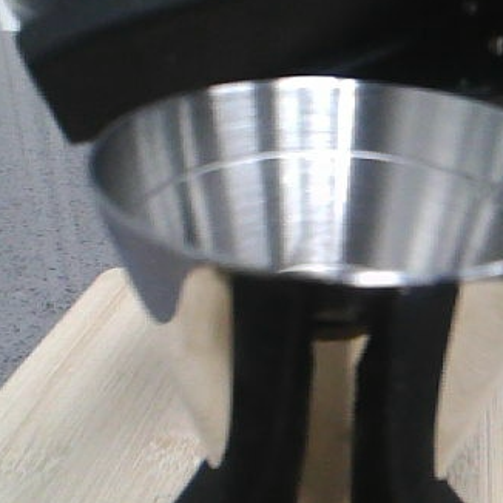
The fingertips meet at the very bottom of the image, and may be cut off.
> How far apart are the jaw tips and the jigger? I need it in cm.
4.0 centimeters
